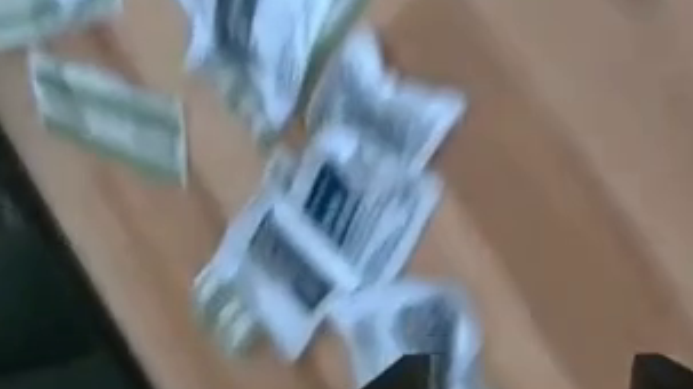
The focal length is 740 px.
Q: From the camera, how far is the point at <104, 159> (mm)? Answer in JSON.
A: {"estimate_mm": 324}
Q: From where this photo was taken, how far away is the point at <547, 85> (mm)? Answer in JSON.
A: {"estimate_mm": 198}
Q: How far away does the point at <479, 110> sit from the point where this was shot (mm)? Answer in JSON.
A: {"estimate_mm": 213}
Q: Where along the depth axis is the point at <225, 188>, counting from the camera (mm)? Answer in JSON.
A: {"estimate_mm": 283}
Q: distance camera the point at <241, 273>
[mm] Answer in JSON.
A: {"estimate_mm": 283}
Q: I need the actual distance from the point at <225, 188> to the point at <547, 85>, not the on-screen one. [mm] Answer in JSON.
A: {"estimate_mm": 132}
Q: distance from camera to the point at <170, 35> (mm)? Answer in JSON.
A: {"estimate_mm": 283}
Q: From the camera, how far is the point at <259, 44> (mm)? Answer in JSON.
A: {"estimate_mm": 250}
